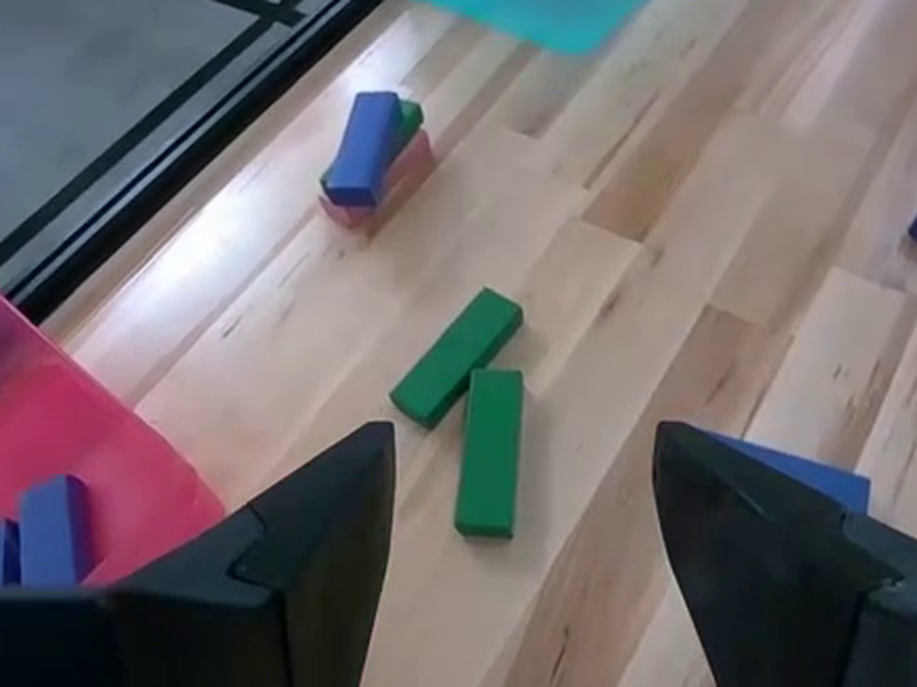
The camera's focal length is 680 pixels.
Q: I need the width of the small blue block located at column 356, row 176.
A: 0.028 m
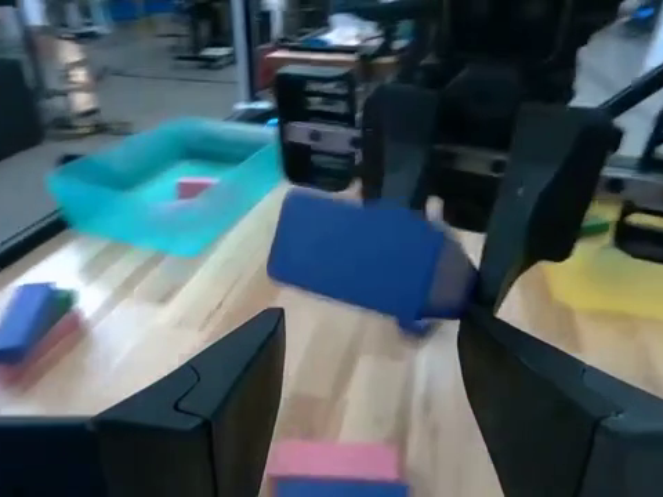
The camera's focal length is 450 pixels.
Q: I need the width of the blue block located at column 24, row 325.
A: 0.031 m
